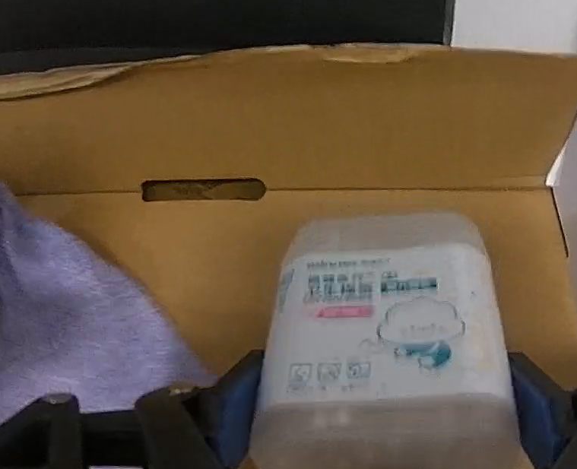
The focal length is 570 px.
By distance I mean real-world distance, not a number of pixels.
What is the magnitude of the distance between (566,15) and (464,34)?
0.208 feet

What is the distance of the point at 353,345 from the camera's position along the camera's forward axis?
0.121 meters

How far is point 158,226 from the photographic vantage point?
0.813 ft

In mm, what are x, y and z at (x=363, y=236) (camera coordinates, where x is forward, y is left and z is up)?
(148, -20, 0)

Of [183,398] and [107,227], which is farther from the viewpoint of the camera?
[107,227]

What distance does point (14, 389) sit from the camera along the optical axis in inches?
7.26

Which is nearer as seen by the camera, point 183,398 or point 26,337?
point 183,398

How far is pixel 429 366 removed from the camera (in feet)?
0.371

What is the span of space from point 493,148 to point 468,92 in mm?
32

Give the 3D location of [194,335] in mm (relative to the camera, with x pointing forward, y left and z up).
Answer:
(210, 36, -38)

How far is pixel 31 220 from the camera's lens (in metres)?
0.222

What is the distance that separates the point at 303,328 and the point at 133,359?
84mm

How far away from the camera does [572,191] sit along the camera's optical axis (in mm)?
203

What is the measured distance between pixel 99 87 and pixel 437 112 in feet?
0.442

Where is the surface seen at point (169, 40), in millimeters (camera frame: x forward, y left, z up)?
(219, 51, 78)

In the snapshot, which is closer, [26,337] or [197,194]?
[26,337]

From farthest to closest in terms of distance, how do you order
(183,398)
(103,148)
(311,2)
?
(103,148) > (311,2) > (183,398)

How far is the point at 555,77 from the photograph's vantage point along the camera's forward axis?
0.186 metres

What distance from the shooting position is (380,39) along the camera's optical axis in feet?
0.639

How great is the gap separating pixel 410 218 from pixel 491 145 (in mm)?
88

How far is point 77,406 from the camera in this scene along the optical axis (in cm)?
8.9

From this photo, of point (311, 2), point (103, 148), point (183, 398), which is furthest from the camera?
point (103, 148)

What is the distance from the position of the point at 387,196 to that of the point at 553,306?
8.5 centimetres
